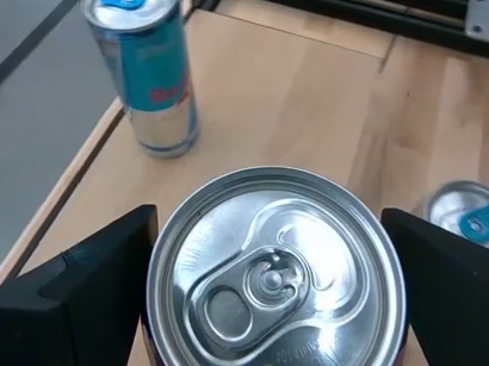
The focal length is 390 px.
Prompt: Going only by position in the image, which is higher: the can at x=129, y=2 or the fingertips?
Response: the can at x=129, y=2

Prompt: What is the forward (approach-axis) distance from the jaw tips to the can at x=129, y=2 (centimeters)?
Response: ~12.8cm

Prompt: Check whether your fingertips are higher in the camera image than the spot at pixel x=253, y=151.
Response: no

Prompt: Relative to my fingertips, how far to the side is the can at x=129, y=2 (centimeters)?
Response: 6.8cm to the left

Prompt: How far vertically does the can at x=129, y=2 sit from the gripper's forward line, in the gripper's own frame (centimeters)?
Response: 6.2cm up

